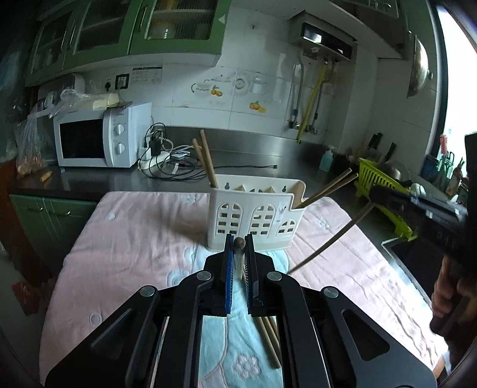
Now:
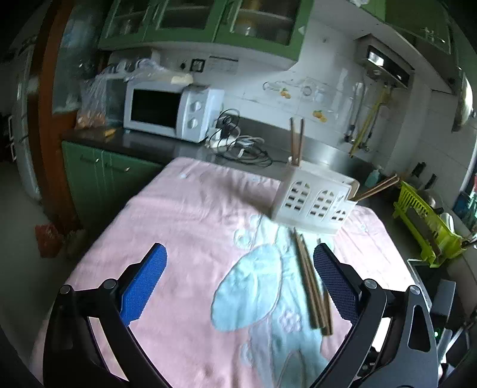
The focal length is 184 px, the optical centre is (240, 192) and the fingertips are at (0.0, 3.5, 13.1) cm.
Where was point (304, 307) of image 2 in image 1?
[259, 347]
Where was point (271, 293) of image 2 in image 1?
[217, 340]
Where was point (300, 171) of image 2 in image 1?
[224, 192]
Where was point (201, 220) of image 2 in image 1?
[131, 269]
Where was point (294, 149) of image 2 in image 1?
[210, 171]
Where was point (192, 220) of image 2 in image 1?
[122, 271]
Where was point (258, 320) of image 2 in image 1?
[209, 372]
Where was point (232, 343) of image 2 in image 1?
out of view
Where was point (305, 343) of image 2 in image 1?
[268, 385]
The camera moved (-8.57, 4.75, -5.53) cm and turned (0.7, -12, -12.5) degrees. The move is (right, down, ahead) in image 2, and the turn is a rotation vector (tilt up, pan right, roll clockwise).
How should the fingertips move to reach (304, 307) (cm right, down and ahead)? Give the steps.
In image 1: (259, 347)
Lens distortion: too large to triangulate
Depth by eye ≈ 24.4 cm
Right of the camera ≈ 10.4 cm
Down from the camera ≈ 18.6 cm
Offset = (right, down, depth) − fingertips = (10.4, 18.6, 24.4) − (0.0, 3.5, 13.1) = (10.4, 15.1, 11.3) cm
Between the fingers? no
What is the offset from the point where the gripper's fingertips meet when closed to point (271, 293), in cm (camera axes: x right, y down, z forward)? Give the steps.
In image 1: (217, 340)
Lens distortion: too large to triangulate
Depth by eye ≈ 26.0 cm
Right of the camera ≈ 4.9 cm
Down from the camera ≈ 16.0 cm
Offset = (right, down, depth) − fingertips = (4.9, 16.0, 26.0) − (0.0, 3.5, 13.1) = (4.9, 12.5, 12.9) cm
Between the fingers? no
